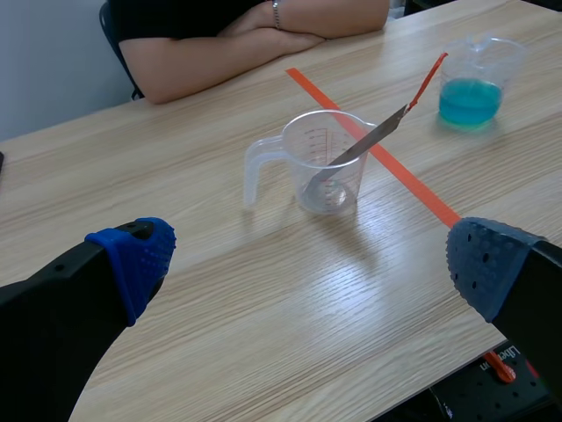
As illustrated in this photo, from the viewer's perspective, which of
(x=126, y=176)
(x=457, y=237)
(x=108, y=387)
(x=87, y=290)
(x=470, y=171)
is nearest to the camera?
(x=87, y=290)

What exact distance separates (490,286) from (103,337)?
3.90 inches

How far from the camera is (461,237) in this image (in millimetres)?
99

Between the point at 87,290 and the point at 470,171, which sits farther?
the point at 470,171

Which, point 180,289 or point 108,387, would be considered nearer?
point 108,387

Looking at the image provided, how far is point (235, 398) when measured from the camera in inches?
11.07

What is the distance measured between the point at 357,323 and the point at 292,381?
7.6cm

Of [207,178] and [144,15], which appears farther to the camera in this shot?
[144,15]

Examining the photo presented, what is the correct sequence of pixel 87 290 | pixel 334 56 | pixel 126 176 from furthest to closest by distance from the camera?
pixel 334 56 → pixel 126 176 → pixel 87 290

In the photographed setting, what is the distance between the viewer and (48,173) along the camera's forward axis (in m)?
0.496

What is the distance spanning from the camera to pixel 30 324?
64 mm

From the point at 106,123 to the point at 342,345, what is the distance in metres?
0.509

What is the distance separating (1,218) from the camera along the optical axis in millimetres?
445

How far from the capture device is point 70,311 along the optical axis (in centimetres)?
7.3

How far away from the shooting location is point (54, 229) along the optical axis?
1.391 ft

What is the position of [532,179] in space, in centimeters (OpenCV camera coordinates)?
(28.8, -4.4, 39.6)

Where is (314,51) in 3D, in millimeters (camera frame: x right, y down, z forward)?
(58, -313, 646)

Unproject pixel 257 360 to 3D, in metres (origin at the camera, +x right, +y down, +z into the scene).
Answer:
(-0.023, 0.124, 0.299)

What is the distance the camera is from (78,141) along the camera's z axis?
1.773 feet

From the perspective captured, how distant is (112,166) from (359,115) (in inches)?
14.39

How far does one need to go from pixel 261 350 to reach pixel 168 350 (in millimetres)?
86

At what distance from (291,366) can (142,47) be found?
0.501m

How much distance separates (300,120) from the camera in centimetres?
37.7
